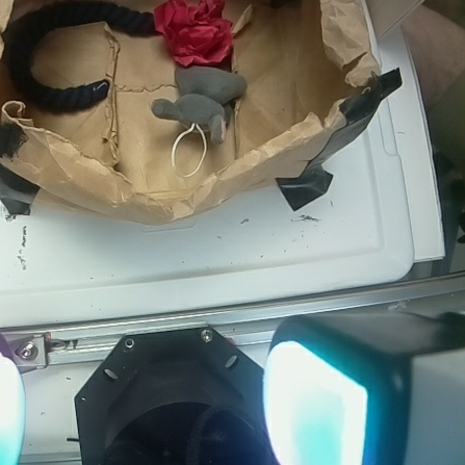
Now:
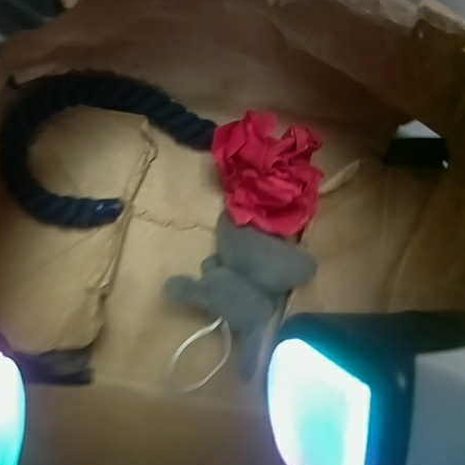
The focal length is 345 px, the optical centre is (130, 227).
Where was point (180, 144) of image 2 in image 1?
[133, 36]
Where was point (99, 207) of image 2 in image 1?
[93, 88]
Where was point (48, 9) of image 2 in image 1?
out of view
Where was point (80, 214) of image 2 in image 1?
[82, 95]
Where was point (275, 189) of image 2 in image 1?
[201, 33]
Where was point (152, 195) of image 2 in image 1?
[125, 74]
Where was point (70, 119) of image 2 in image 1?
[52, 40]
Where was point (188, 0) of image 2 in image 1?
out of view
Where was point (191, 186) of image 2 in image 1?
[150, 61]
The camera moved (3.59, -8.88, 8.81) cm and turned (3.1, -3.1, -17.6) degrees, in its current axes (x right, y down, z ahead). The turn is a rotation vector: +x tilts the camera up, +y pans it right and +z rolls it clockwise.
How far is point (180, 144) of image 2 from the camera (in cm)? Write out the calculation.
In image 1: (133, 36)
Lens distortion: too large to triangulate
Depth by eye ≈ 21.3 cm
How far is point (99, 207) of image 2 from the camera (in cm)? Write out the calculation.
In image 1: (93, 88)
Lens distortion: small
Corrected for the turn = (93, 88) rotated by (-3.1, 3.1, 17.6) degrees = (152, 107)
Disparity in y = 107 − 207 = -100 px
Pixels from centre = 107 − 227 = -120 px
Depth = (focal length × move down − pixels from centre × move ahead) ÷ disparity = (345 × (-8.88) − (-120) × 8.81) ÷ (-100) = (-3063.6 − (-1057.2)) ÷ (-100) = -2006.4 ÷ (-100) = 20.1 cm
